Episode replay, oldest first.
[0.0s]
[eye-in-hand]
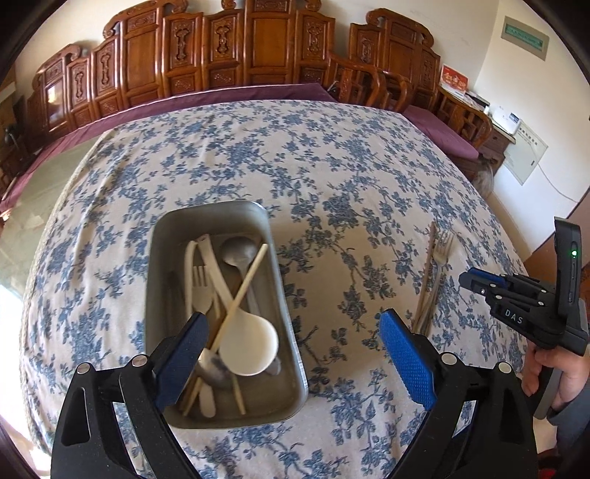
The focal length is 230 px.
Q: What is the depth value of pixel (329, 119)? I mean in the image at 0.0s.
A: around 49.8 centimeters
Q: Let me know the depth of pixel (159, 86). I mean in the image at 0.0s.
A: around 81.1 centimeters
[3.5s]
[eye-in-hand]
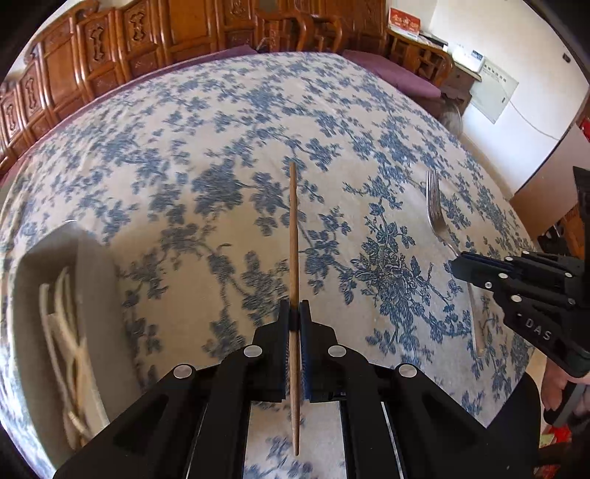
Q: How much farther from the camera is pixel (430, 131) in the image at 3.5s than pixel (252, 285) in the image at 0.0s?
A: 6.6 centimeters
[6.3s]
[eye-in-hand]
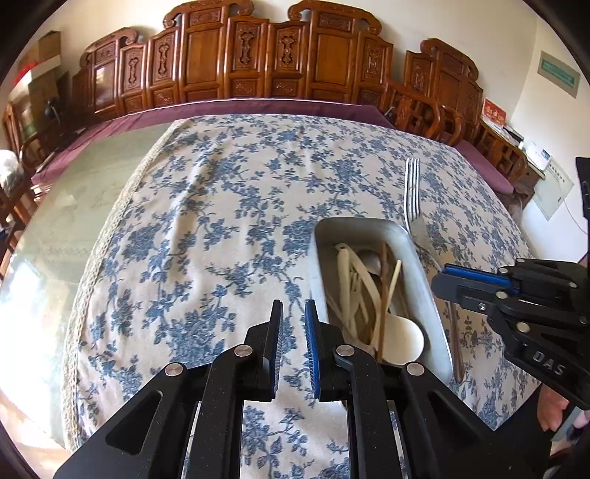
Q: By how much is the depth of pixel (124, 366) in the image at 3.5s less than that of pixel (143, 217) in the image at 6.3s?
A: 19.1 centimeters
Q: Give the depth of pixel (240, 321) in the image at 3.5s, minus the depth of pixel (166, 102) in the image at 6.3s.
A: -79.8 centimeters
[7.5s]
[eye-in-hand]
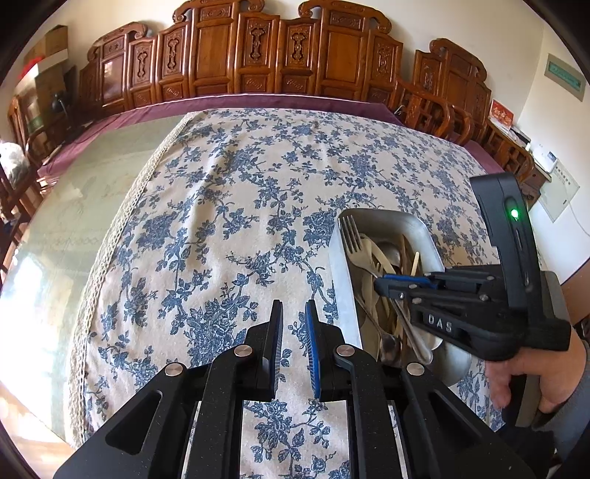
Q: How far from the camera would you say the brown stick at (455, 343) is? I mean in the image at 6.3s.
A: around 22.6 centimeters
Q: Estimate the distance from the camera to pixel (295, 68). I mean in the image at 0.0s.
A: around 92.9 centimeters
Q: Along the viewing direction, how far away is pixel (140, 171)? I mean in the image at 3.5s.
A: around 20.4 centimeters
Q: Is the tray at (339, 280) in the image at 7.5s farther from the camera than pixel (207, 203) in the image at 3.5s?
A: yep
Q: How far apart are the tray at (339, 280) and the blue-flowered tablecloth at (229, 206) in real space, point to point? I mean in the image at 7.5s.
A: around 18.8 centimeters
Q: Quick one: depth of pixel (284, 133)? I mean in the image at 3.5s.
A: around 24.4 centimeters
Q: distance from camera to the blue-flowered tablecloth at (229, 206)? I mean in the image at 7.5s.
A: around 31.2 centimeters
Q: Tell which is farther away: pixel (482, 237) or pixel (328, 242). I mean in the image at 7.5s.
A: pixel (482, 237)
